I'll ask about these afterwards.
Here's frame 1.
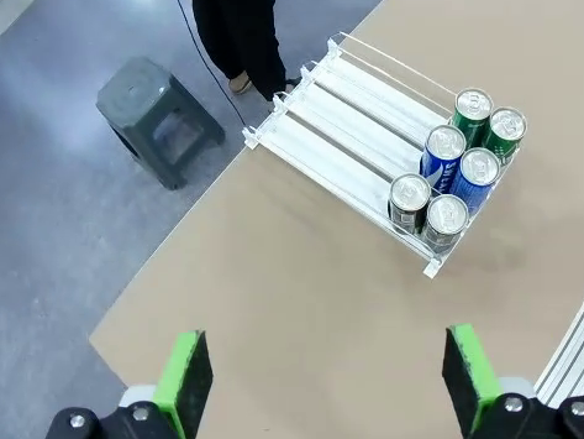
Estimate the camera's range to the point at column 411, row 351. 23.5 inches
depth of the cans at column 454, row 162 20.9 inches
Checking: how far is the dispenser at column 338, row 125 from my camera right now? 28.4 inches
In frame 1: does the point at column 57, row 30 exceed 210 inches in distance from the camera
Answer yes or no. no
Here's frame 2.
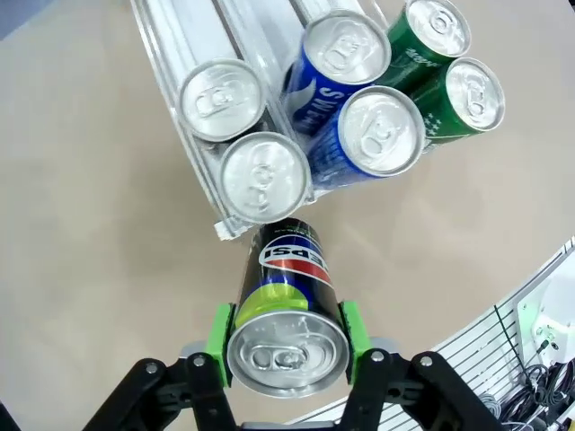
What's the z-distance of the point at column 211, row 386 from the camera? 3.5 inches
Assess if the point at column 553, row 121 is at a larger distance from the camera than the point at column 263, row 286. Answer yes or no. yes
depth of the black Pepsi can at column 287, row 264 5.8 inches
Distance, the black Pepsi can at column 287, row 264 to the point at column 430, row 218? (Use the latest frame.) 9.4 inches
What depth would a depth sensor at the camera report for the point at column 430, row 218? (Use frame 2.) 12.9 inches
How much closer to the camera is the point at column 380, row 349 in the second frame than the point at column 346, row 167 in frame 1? 23.2 inches
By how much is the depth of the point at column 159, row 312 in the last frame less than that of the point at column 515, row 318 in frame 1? 11.0 inches
